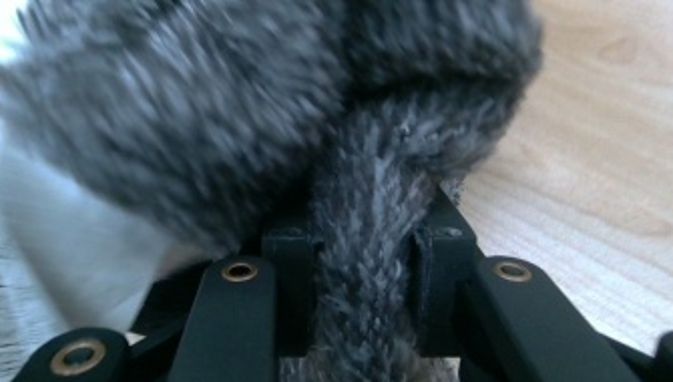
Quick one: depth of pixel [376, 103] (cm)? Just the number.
8.2
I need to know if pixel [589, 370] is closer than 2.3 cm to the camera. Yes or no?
no
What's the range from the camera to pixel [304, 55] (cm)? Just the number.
7.2
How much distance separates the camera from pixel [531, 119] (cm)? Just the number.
17.6
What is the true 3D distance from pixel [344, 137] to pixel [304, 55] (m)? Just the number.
0.018
